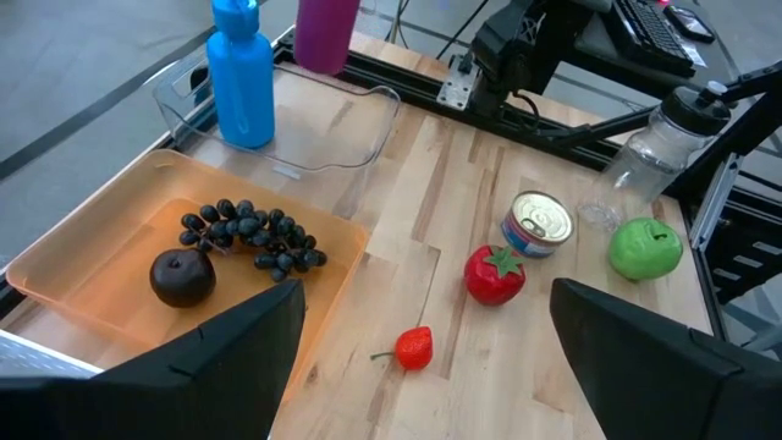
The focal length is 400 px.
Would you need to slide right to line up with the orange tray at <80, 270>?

no

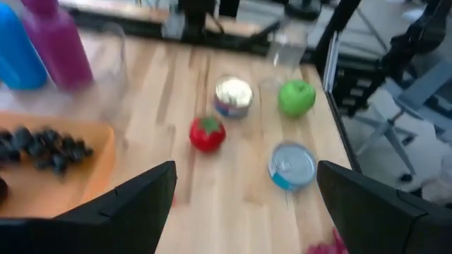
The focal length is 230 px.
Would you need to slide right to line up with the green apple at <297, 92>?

yes

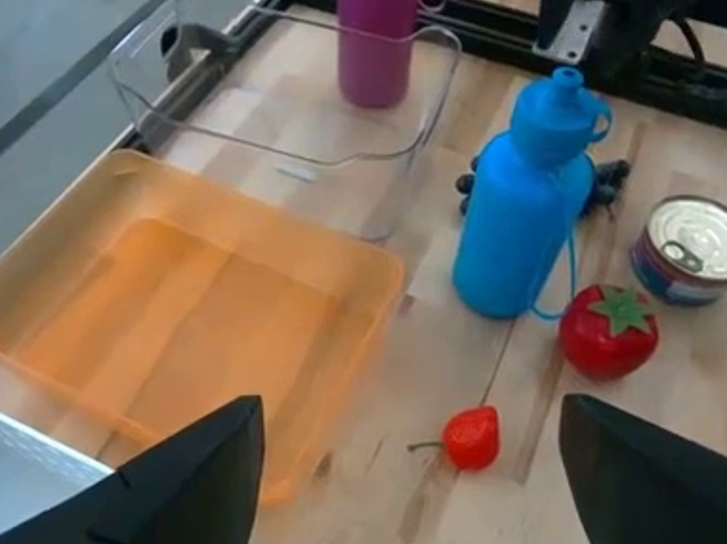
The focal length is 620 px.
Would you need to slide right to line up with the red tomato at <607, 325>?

yes

